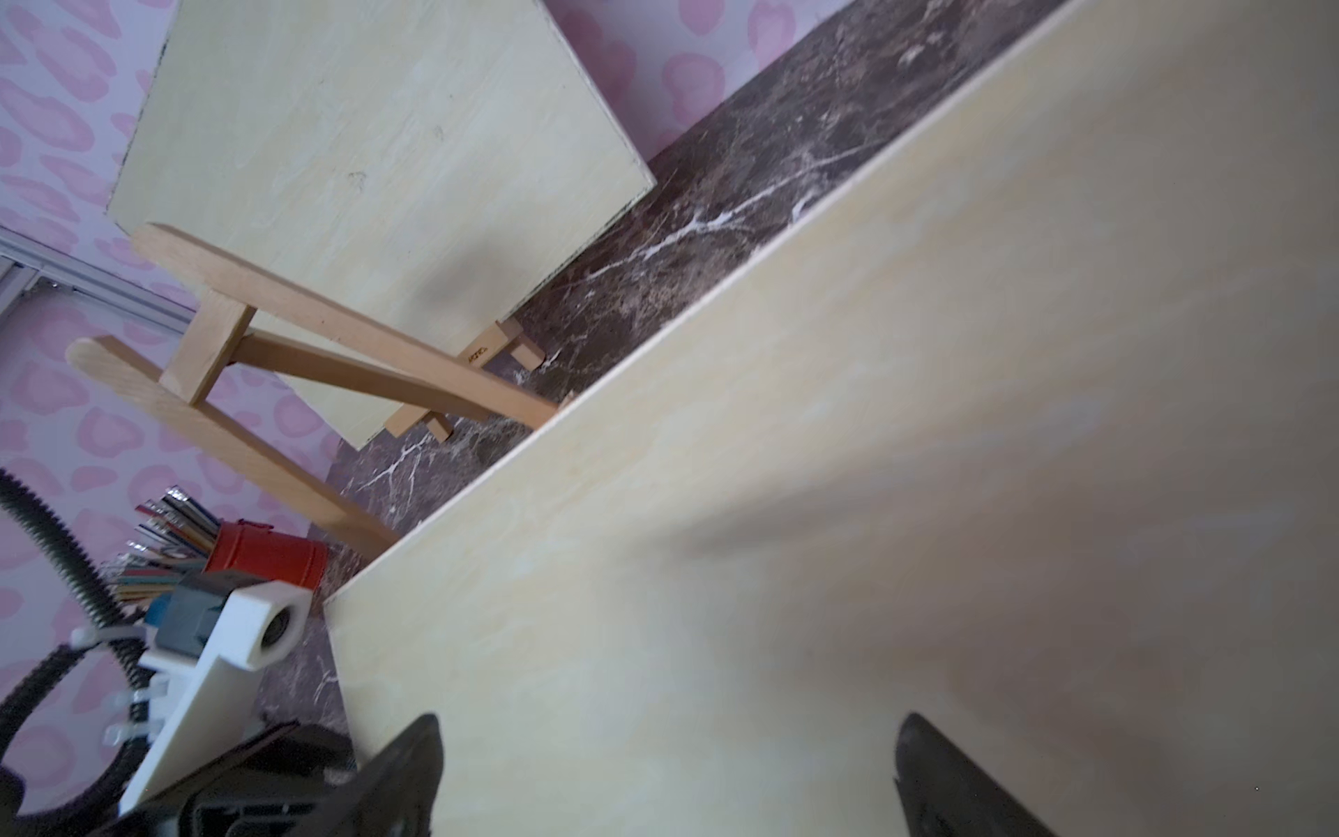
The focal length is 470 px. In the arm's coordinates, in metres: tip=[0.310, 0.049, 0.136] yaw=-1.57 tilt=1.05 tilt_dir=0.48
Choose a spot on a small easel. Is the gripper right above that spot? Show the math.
Small easel: at (453, 388)
Going straight down, the gripper lands at: (793, 675)
Error right in the picture ≈ -0.207 m
Error up in the picture ≈ 0.145 m
Picture right, in the arm's axes = (cos(yaw), sin(yaw)) = (cos(-1.57), sin(-1.57)) = (0.001, -1.000)
Picture up, in the arm's axes = (-sin(yaw), cos(yaw)) = (1.000, 0.001)
Move = error right × picture right + error up × picture up = -0.207 × (0.001, -1.000) + 0.145 × (1.000, 0.001) = (0.145, 0.207) m
New position = tip + move = (0.310, 0.049) + (0.145, 0.207) = (0.455, 0.256) m
Length of the move = √(0.145² + 0.207²) = 0.253 m
Lined up (within 0.02 m)? 0.253 ≥ 0.02, so no
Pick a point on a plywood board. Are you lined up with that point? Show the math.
Plywood board: at (397, 149)
Going straight down, the gripper lands at: (793, 675)
Error right in the picture ≈ -0.257 m
Error up in the picture ≈ 0.332 m
Picture right, in the arm's axes = (cos(yaw), sin(yaw)) = (cos(-1.57), sin(-1.57)) = (0.001, -1.000)
Picture up, in the arm's axes = (-sin(yaw), cos(yaw)) = (1.000, 0.001)
Move = error right × picture right + error up × picture up = -0.257 × (0.001, -1.000) + 0.332 × (1.000, 0.001) = (0.332, 0.257) m
New position = tip + move = (0.310, 0.049) + (0.332, 0.257) = (0.642, 0.306) m
Length of the move = √(0.332² + 0.257²) = 0.420 m
Lined up (within 0.02 m)? 0.420 ≥ 0.02, so no
